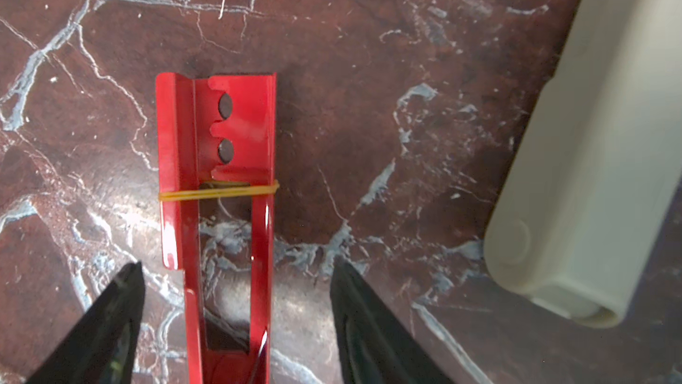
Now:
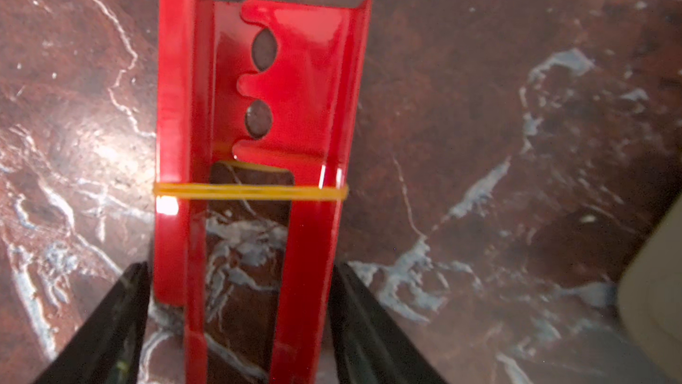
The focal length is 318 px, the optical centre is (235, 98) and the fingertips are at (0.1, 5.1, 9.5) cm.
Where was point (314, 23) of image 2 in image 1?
[251, 87]
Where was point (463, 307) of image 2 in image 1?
[381, 270]
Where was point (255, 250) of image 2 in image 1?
[233, 243]
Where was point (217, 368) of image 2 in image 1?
[213, 333]
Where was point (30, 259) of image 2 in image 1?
[82, 265]
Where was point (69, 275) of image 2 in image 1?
[109, 274]
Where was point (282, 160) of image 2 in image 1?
[242, 175]
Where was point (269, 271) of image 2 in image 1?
[244, 256]
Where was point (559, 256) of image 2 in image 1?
[441, 225]
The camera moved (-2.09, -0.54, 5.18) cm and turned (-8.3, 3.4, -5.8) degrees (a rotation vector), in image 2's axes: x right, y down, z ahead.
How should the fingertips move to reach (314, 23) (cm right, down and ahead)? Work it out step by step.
Same point in image 1: (251, 87)
Lens distortion: small
Corrected for the turn = (251, 87) rotated by (8.3, -3.4, 5.8) degrees = (236, 41)
Shift in x = 236 − 314 = -78 px
Pixels from centre = 236 − 235 = 1 px
Depth = (focal length × move right − pixels from centre × move ahead) / shift = (318 × (-2.09) − 1 × 5.18) / (-78) = (-664.62 − 5.18) / (-78) = -669.8 / (-78) = 8.6 cm
Right of the camera = (x − centre x) × depth / focal length = (314 − 235) × 8.6 / 318 = 2.1 cm
Down from the camera = (y − centre y) × depth / focal length = (23 − 98) × 8.6 / 318 = -2.0 cm
From the fingertips = (right, down, depth) − fingertips = (2.1, -2.0, 8.6) − (0.1, 5.1, 9.5) = (2.0, -7.1, -0.9) cm
Is that point where the fingertips would close? no
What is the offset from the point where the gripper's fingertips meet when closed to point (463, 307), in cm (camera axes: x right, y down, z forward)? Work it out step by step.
Same point in image 1: (381, 270)
Lens distortion: small
Corrected for the turn = (381, 270) rotated by (8.3, -3.4, 5.8) degrees = (336, 223)
Shift in x = 336 − 463 = -127 px
Pixels from centre = 336 − 235 = 101 px
Depth = (focal length × move right − pixels from centre × move ahead) / shift = (318 × (-2.09) − 101 × 5.18) / (-127) = (-664.62 − 523.18) / (-127) = -1187.8 / (-127) = 9.4 cm
Right of the camera ≈ 6.7 cm
Down from the camera ≈ 5.8 cm
From the fingertips = (right, down, depth) − fingertips = (6.7, 5.8, 9.4) − (0.1, 5.1, 9.5) = (6.6, 0.7, -0.1) cm
Is that point where the fingertips would close? no
